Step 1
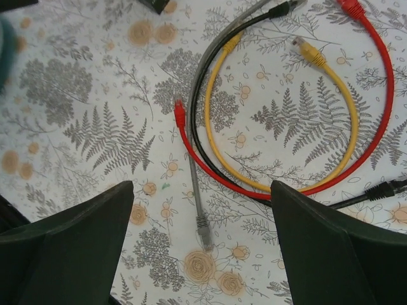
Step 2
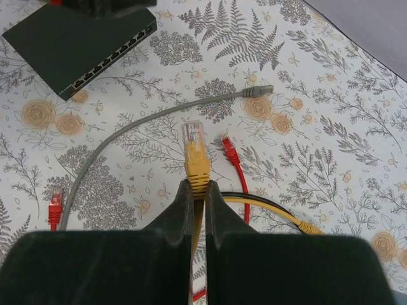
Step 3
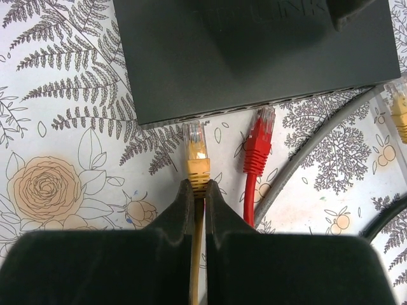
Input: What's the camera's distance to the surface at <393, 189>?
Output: 17.7 centimeters
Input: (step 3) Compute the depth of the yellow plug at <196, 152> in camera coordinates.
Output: 14.0 centimeters
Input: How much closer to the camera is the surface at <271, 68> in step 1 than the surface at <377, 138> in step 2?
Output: 6.8 centimeters
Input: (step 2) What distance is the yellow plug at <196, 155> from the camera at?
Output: 13.9 centimeters
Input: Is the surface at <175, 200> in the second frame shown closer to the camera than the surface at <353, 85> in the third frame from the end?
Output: yes
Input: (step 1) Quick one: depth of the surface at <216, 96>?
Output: 31.5 centimeters
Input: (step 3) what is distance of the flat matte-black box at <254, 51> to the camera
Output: 13.9 centimeters
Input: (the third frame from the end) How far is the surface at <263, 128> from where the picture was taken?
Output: 29.5 centimeters
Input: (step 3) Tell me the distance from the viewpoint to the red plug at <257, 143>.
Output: 15.1 centimeters
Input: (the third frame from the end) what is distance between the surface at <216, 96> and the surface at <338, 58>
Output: 14.3 centimeters
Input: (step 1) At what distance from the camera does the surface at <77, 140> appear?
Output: 37.4 centimeters
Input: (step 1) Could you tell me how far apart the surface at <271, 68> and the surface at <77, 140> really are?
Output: 29.4 centimeters
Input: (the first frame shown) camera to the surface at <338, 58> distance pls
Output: 27.6 centimeters
